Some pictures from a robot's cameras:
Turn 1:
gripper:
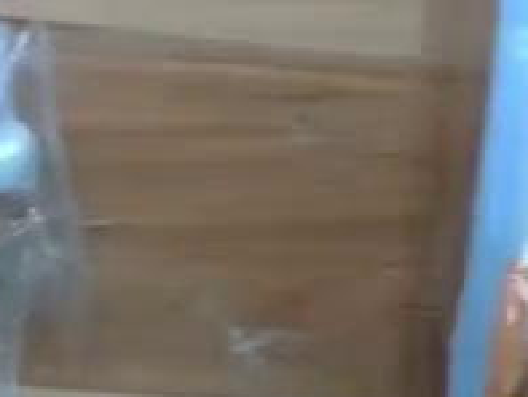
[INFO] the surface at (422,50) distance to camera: 3.0 inches
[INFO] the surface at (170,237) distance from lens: 3.4 inches
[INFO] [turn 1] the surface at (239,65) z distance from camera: 3.1 inches
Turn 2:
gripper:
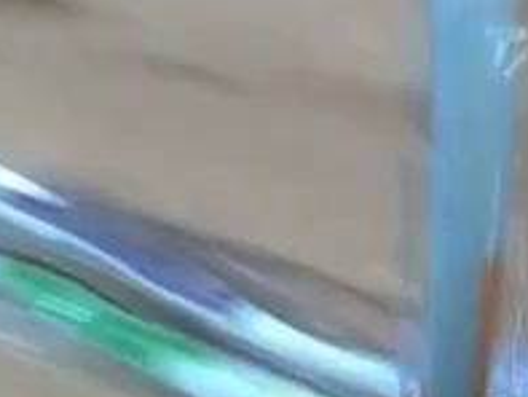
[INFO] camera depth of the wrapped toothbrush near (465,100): 6.0 inches
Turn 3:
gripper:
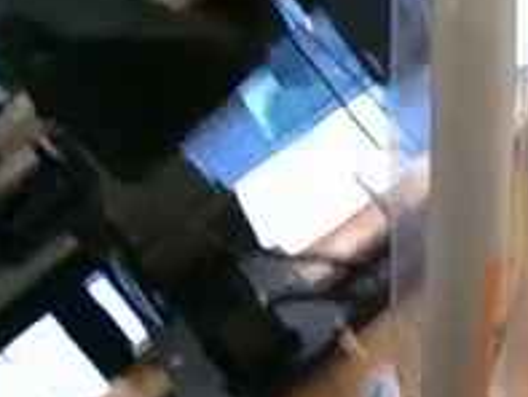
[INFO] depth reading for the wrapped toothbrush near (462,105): 3.2 inches
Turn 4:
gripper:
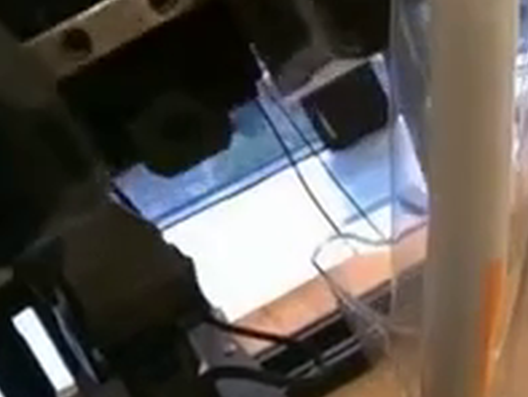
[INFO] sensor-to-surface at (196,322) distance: 22.7 inches
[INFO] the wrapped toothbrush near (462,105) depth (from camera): 3.1 inches
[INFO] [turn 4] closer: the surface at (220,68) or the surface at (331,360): The surface at (220,68)
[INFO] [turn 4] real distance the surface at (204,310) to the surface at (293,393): 3.5 inches
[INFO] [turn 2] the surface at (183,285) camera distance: 7.3 inches
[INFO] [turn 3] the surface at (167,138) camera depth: 9.6 inches
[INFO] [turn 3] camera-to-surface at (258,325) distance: 23.2 inches
